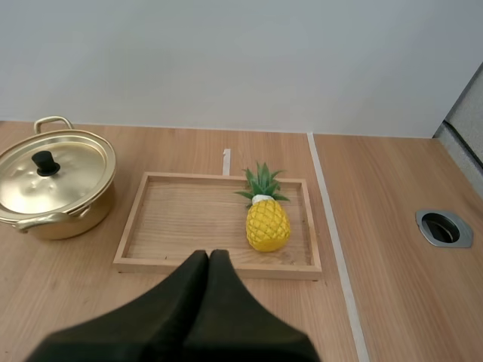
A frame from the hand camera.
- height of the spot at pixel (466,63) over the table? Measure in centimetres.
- It's 15.6 cm up.
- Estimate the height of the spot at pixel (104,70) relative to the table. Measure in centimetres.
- It's 11.5 cm up.
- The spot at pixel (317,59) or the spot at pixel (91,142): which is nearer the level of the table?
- The spot at pixel (91,142) is lower.
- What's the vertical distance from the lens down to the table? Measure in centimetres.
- The camera is at 36.3 cm.
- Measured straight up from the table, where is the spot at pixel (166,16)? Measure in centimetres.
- Its height is 20.7 cm.
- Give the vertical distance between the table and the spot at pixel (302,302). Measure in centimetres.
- Its height is 0.0 cm.
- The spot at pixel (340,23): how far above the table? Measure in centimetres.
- Its height is 20.9 cm.
